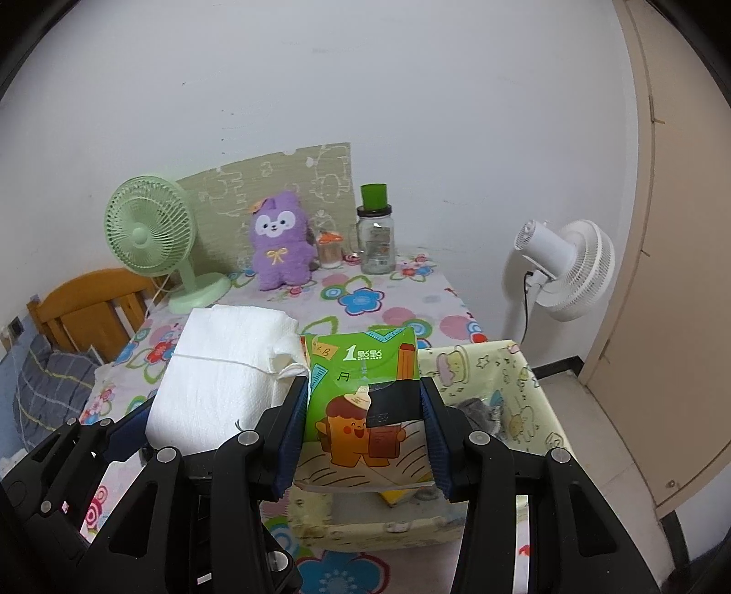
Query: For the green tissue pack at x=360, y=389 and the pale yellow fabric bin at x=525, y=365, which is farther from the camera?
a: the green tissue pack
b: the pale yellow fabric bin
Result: b
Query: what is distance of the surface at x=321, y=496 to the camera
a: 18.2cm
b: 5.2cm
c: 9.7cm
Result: a
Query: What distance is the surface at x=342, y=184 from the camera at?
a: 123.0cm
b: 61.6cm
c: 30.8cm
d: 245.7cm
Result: b
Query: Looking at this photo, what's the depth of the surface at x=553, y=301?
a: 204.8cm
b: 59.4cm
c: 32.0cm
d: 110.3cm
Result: b
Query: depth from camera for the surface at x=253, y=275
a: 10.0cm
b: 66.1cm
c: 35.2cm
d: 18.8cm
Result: b
